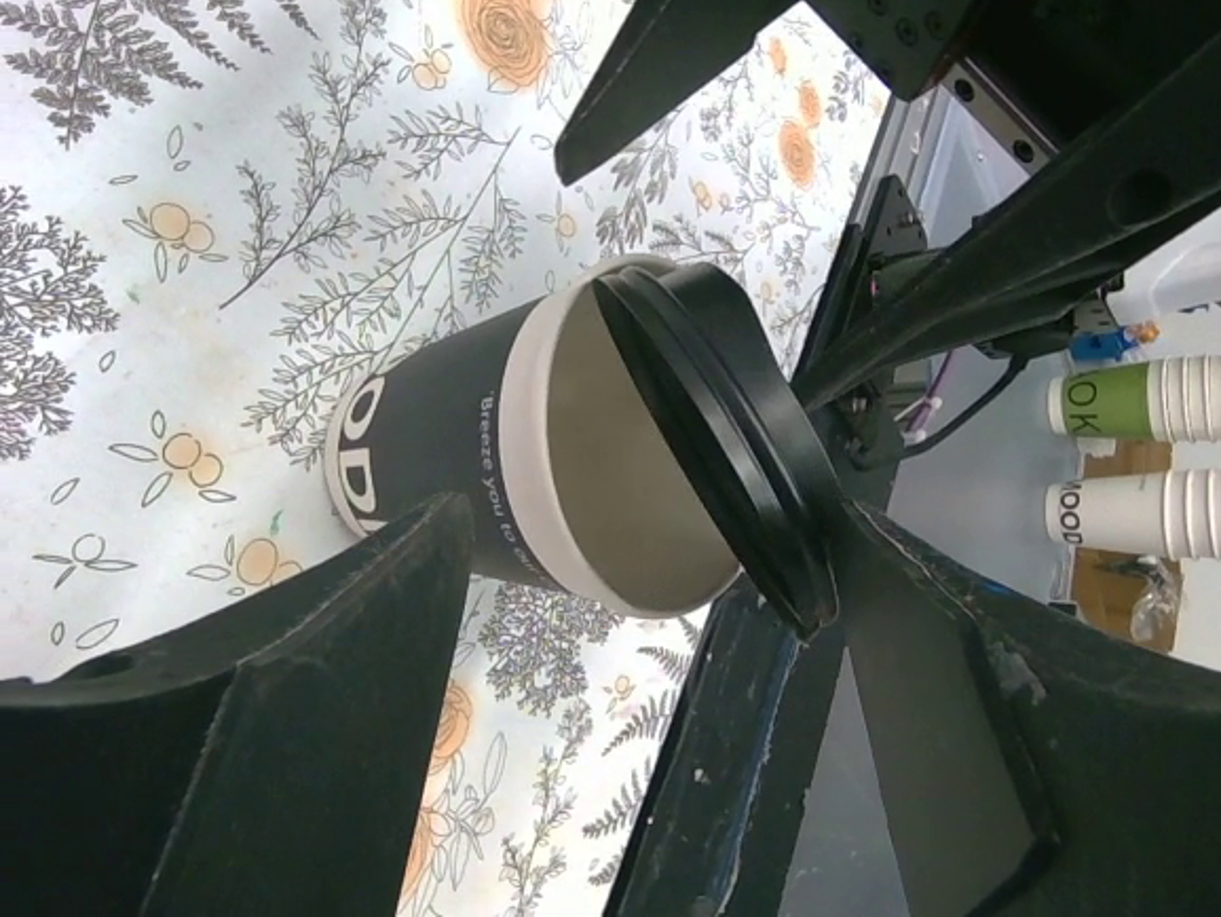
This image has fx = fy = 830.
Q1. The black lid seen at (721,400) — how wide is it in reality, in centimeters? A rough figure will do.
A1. 2 centimeters

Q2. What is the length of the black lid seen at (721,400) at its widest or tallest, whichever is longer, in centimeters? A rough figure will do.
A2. 7 centimeters

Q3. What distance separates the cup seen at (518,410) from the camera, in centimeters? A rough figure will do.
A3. 17 centimeters

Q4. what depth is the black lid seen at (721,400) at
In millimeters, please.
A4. 142 millimeters

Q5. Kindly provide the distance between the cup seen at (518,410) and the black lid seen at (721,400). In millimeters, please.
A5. 48 millimeters

